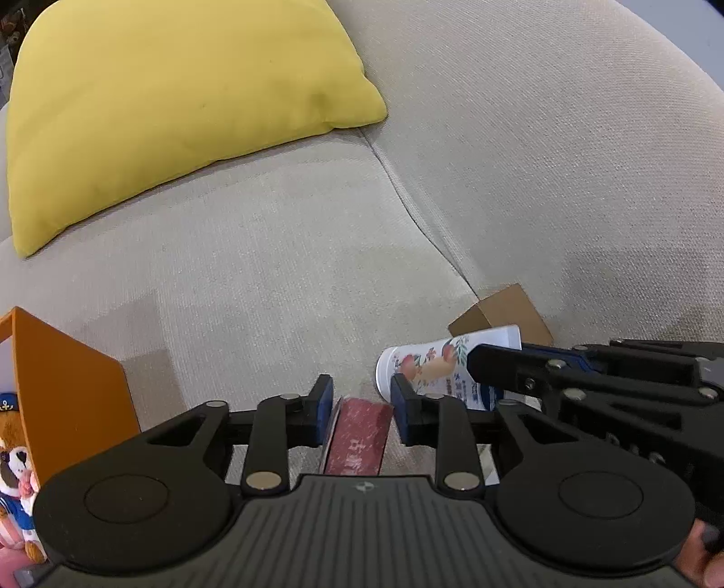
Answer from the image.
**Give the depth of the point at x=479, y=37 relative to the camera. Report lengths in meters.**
Roughly 0.222 m from the viewpoint.

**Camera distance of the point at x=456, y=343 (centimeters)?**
Around 17.0 cm.

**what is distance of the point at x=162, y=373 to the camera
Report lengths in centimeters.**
It's about 21.9 cm away.

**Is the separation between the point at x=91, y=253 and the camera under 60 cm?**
Yes.

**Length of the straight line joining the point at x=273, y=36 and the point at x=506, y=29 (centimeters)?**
Best guess: 22.9 cm.

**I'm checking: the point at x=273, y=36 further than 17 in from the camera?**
No.

